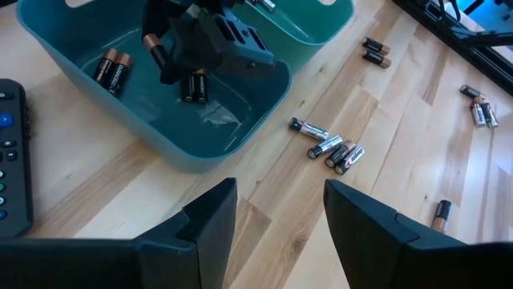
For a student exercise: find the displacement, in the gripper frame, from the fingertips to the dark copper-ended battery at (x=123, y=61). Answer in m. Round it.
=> left by 0.15 m, up by 0.05 m, forward by 0.19 m
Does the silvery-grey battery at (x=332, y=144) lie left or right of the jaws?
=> right
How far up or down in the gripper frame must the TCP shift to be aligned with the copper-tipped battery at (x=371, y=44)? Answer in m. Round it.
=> up by 0.07 m
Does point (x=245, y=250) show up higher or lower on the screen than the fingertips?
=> lower
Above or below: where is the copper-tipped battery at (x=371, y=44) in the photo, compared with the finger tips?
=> above
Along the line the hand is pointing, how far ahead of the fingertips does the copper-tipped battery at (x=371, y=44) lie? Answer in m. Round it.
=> 0.38 m
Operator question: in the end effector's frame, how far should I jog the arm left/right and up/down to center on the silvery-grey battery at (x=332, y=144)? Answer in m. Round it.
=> right by 0.08 m, down by 0.05 m
